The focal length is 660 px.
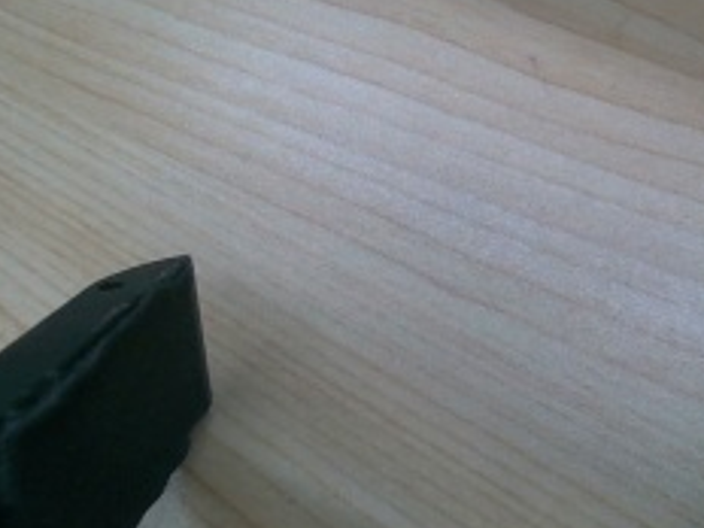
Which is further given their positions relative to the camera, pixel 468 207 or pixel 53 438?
pixel 468 207

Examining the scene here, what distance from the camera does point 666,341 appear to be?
0.312ft

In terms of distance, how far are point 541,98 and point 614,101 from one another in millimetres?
13

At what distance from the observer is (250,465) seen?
3.86 inches

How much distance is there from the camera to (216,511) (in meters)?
0.10

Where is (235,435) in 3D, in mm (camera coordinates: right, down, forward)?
(-16, 24, 100)

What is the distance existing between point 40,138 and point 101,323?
0.07 metres

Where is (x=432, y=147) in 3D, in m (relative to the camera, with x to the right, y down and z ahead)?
(0.014, -0.021, 0.115)

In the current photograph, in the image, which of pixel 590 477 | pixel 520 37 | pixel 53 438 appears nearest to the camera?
pixel 53 438

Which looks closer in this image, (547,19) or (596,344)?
(596,344)

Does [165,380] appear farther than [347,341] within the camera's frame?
No

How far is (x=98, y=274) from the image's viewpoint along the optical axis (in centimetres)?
11.3

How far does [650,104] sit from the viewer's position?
0.367 feet

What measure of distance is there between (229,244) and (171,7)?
0.184ft

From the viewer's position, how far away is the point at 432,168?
0.372 ft

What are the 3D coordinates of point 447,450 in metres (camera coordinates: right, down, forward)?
(0.014, 0.026, 0.094)

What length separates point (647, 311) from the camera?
9.7cm

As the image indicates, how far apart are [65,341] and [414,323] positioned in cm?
5.0

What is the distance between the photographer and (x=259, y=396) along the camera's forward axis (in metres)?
0.10

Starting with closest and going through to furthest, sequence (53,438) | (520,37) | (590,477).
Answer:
(53,438) → (590,477) → (520,37)

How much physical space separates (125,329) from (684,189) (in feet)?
0.29

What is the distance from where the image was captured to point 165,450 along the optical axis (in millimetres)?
79

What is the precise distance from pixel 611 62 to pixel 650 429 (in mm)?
68
